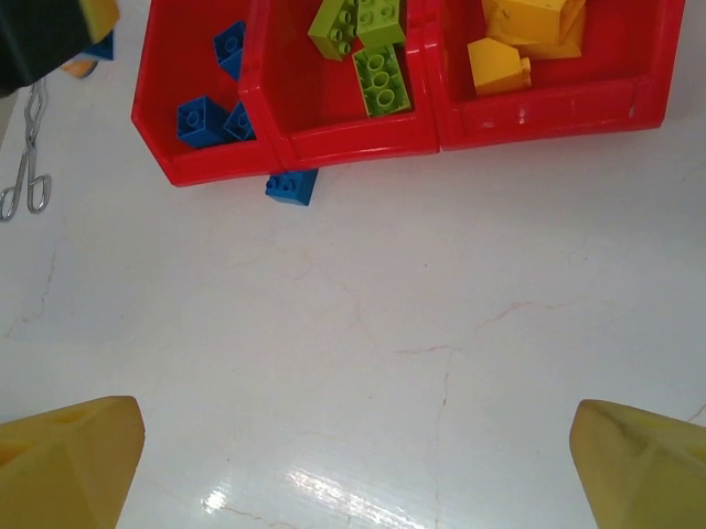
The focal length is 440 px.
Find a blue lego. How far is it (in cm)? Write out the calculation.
Position in the image: (290, 187)
Endpoints: (268, 180), (312, 187)
Size in pixels = √((312 - 268)² + (187 - 180)²) = 45 px
True size ≈ 3.5 cm
Distance = focal length × true size / size in pixels = 440 × 3.5 / 45 = 34.2 cm
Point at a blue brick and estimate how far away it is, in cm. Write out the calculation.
Position in the image: (202, 118)
Endpoints: (178, 124), (225, 120)
Size in pixels = √((225 - 178)² + (124 - 120)²) = 47 px
True size ≈ 4.1 cm
Distance = focal length × true size / size in pixels = 440 × 4.1 / 47 = 38.4 cm
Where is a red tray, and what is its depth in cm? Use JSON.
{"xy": [613, 88], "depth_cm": 22.7}
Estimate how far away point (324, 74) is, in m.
0.360
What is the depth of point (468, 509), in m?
0.260
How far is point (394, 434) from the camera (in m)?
0.288
